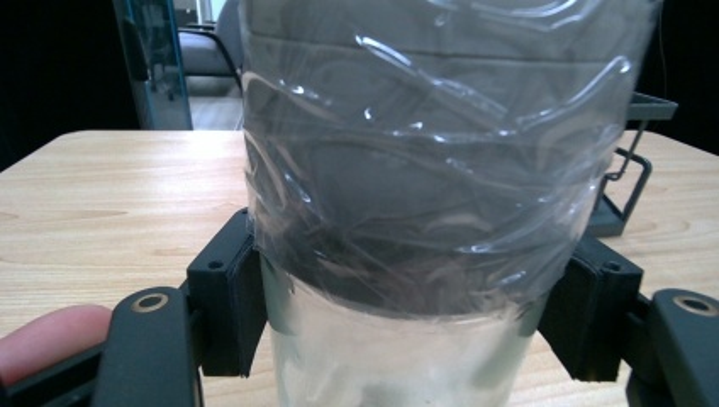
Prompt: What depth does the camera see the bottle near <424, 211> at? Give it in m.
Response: Approximately 0.054 meters.

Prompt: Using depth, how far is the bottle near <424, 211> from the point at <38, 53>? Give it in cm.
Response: Approximately 138.6 centimeters.

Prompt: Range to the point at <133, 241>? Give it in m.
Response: Approximately 0.249 meters.

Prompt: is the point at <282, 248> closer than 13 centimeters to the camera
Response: Yes.

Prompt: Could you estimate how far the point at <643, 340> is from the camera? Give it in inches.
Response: Approximately 2.6 inches.

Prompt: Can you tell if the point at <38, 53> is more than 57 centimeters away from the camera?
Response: Yes.

